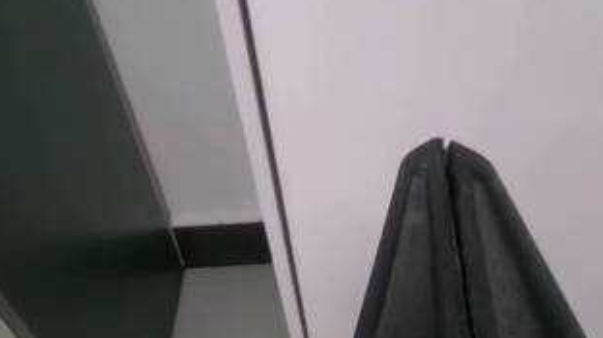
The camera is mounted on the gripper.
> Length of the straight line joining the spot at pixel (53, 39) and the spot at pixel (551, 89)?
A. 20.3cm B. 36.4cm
B
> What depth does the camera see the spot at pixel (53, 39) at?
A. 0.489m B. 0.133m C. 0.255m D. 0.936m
A
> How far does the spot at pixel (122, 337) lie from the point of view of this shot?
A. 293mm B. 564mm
B
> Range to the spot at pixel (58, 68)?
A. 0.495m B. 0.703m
A
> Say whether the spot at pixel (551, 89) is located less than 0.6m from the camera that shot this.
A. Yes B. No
A
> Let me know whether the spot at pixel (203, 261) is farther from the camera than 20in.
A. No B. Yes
B
